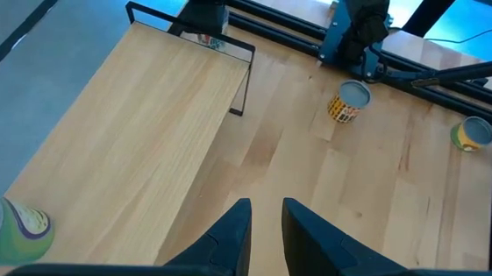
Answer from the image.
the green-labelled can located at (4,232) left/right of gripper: Left.
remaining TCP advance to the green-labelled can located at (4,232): 11.1cm.
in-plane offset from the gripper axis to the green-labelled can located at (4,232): Left by 21.4cm and down by 8.7cm.
